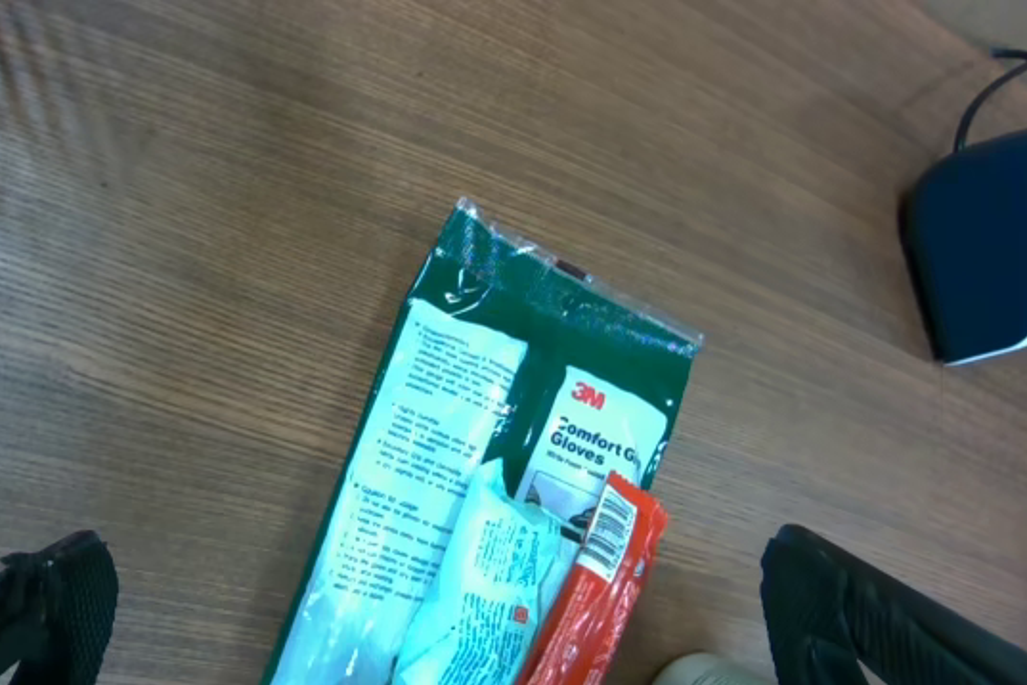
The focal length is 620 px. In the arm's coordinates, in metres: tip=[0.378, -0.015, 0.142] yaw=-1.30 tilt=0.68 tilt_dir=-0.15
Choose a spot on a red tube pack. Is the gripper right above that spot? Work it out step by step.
Red tube pack: at (584, 624)
Spot straight below the gripper: (310, 490)
Offset right in the image ≈ 0.090 m
Offset up in the image ≈ -0.044 m
Image right, in the arm's axes = (cos(yaw), sin(yaw)) = (cos(-1.30), sin(-1.30)) = (0.267, -0.964)
Image up, in the arm's axes = (-sin(yaw), cos(yaw)) = (0.964, 0.267)
Move = offset right · image right + offset up · image up = 0.090 · (0.267, -0.964) + (-0.044) · (0.964, 0.267) = (-0.018, -0.099) m
Target = tip + move = (0.378, -0.015) + (-0.018, -0.099) = (0.360, -0.114) m
Distance to move = √((-0.018)² + (-0.099)²) = 0.101 m
Lined up (within 0.02 m)? 0.101 ≥ 0.02, so no
